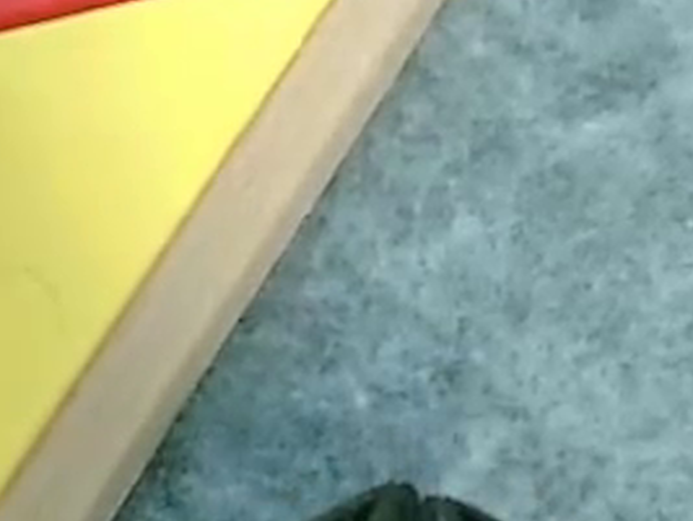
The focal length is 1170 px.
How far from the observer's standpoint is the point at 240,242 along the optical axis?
0.473 feet

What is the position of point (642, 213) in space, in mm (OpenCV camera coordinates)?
(37, -6, 146)

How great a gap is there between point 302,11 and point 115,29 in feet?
0.08

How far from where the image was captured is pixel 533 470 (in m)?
0.14

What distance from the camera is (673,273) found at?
0.14m

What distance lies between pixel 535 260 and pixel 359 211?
0.02 m

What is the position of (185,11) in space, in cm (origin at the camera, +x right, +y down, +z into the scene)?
(-2.0, -3.1, 15.2)

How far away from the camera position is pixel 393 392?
0.14 meters

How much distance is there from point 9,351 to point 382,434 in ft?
0.15

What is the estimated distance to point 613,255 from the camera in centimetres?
14.5

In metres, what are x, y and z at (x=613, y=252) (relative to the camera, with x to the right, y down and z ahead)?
(0.034, -0.001, 0.145)

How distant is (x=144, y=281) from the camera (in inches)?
5.68

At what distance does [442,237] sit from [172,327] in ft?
0.12

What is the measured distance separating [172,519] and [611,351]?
0.188ft

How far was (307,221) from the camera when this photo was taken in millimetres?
152

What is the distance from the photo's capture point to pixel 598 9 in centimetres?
15.4

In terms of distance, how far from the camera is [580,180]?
0.15 m

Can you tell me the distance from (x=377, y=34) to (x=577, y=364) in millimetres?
48
